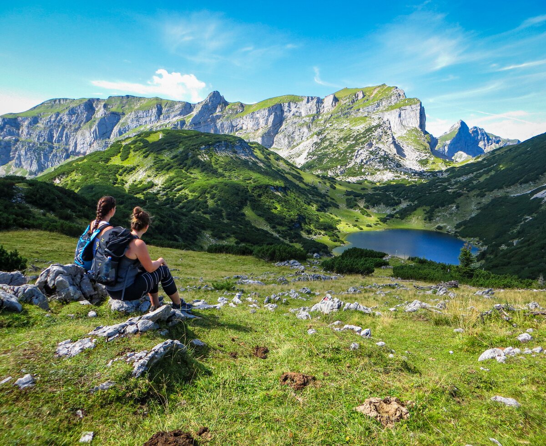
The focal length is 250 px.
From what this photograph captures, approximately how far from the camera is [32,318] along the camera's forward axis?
5.62 m

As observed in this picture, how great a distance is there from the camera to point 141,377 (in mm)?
4082

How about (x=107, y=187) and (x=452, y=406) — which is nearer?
(x=452, y=406)

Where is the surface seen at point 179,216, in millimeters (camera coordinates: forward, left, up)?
(58031, 21764, 1423)

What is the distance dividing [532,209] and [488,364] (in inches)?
4227

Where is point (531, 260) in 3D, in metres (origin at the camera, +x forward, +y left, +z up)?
(42.88, -44.19, -6.42)

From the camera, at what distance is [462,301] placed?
11234mm

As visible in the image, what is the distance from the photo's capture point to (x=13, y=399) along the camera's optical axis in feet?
10.6

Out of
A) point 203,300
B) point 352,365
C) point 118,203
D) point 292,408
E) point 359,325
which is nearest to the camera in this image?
point 292,408

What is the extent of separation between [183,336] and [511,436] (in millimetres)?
5993

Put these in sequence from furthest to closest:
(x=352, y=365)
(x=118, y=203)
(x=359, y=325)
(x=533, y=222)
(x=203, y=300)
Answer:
(x=533, y=222) → (x=118, y=203) → (x=203, y=300) → (x=359, y=325) → (x=352, y=365)

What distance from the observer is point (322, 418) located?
3.86m

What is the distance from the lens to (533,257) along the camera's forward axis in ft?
142

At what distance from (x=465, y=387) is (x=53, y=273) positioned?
10435mm

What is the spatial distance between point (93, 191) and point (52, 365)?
263 ft

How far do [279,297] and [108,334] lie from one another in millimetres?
10417

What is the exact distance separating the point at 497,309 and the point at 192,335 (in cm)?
1049

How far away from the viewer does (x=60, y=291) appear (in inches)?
277

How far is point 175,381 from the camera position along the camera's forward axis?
4.35m

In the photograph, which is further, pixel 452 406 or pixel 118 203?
pixel 118 203

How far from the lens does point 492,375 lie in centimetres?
521

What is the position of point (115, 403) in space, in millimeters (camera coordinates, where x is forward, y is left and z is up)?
(3623, 2273, -2609)
